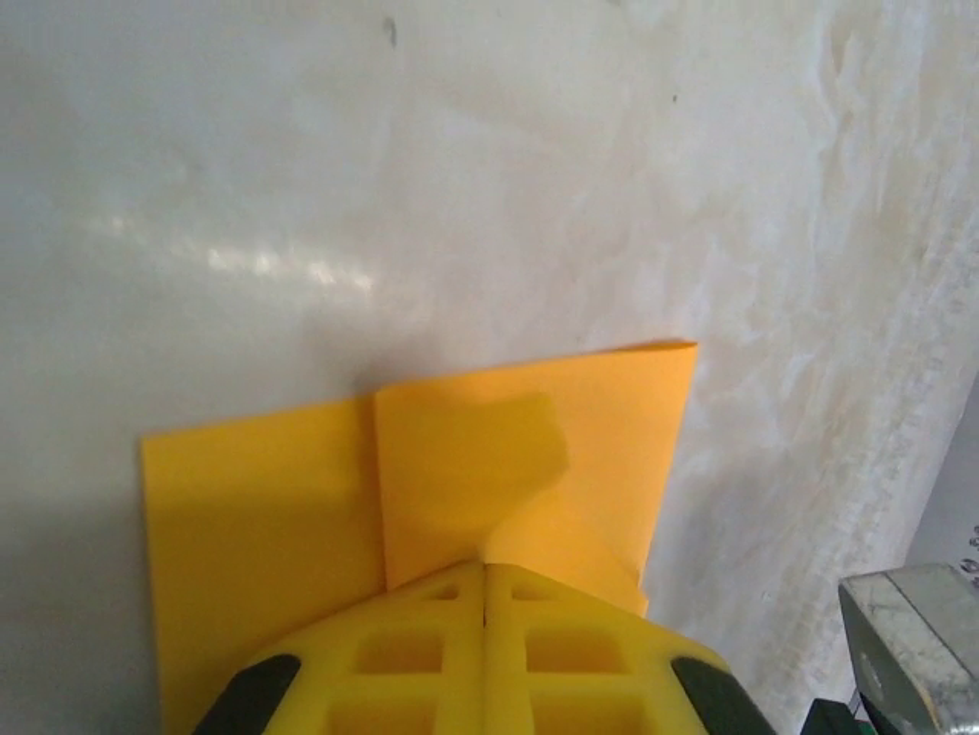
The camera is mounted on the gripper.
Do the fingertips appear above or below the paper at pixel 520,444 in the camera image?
below

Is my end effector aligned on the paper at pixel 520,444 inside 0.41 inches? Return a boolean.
false

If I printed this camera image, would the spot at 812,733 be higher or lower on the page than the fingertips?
lower

